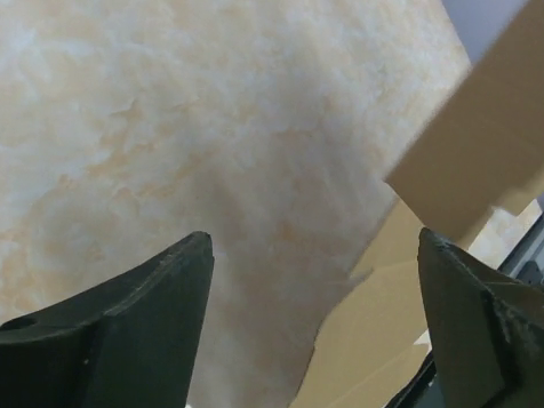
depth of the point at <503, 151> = 13.6 cm
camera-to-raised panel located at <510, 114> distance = 13.7 cm
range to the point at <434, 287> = 12.4 cm
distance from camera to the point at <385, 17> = 60.3 cm
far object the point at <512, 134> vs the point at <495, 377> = The point at <512, 134>
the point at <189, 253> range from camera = 12.5 cm
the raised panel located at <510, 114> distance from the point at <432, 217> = 4.2 cm
